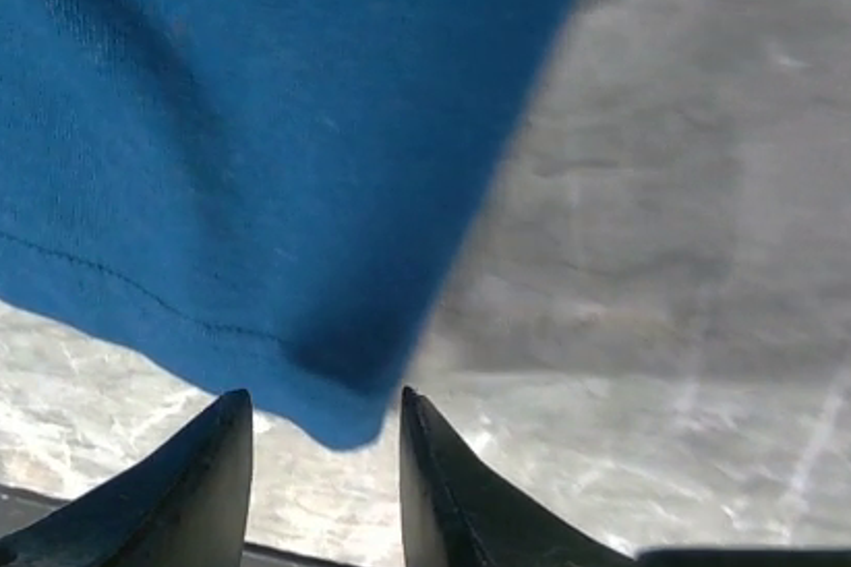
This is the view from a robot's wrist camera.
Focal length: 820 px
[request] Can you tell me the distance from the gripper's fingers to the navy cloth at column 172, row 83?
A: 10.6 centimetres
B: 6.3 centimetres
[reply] B
